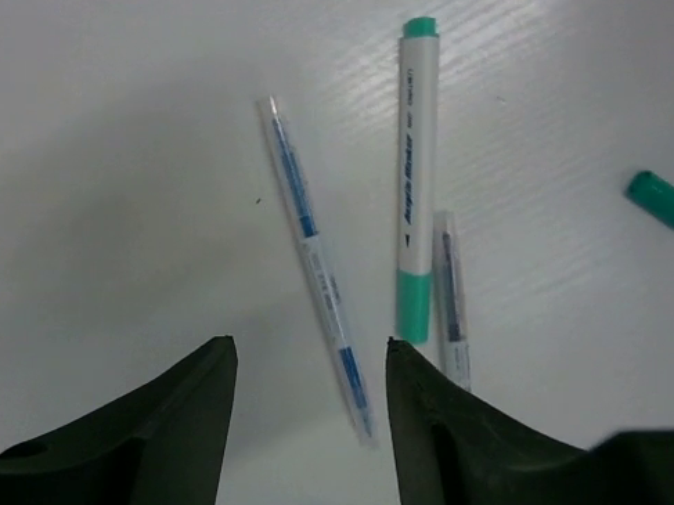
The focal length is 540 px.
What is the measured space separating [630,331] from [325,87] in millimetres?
166

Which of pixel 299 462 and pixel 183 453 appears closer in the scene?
pixel 183 453

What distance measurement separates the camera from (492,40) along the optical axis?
0.663 feet

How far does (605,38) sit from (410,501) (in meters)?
0.184

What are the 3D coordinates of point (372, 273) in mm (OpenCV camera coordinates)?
(15, 9, 220)

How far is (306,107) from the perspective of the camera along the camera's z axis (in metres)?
0.203

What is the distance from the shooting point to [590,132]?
8.37 inches

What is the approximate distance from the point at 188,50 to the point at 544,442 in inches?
6.88

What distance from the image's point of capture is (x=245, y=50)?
197 mm

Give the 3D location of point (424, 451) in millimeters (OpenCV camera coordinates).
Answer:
(14, 32, 86)

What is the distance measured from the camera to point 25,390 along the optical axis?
0.222 m

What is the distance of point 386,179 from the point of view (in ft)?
0.693

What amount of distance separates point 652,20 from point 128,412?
0.726 feet

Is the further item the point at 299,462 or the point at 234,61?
the point at 299,462

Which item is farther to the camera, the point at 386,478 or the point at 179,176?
the point at 386,478

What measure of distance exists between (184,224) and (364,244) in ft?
0.232

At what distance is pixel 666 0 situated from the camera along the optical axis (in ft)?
0.666

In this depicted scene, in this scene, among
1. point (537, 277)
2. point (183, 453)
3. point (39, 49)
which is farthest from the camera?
point (537, 277)

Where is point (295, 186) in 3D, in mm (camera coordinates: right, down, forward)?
(-16, -25, 209)

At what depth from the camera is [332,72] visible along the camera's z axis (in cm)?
20.1

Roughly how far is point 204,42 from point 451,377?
165 mm

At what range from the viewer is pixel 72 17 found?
190 millimetres

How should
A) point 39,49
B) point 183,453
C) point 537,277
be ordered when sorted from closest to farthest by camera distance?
point 183,453 → point 39,49 → point 537,277
